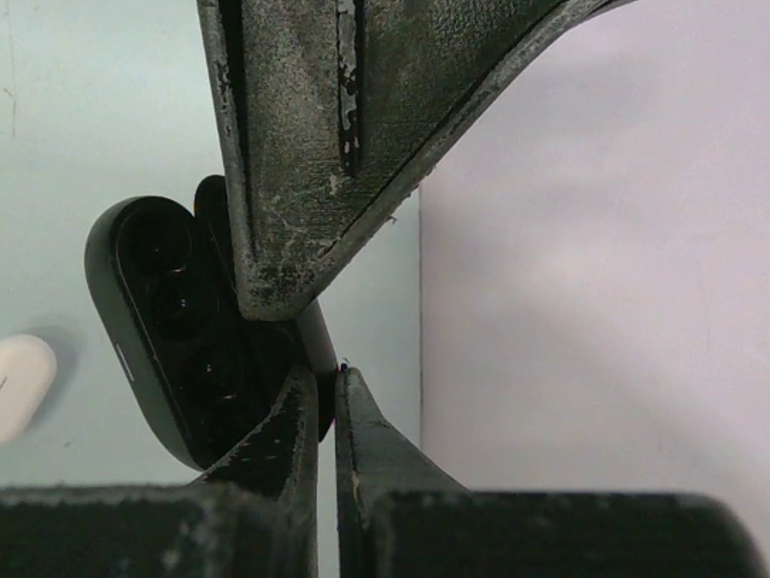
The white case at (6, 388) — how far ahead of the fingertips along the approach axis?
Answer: The fingertips would draw level with the white case at (6, 388) after a forward move of 10.2 cm.
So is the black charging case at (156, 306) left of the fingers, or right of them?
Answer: The side of the gripper that the black charging case at (156, 306) is on is the left.
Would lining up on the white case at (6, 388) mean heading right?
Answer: No.
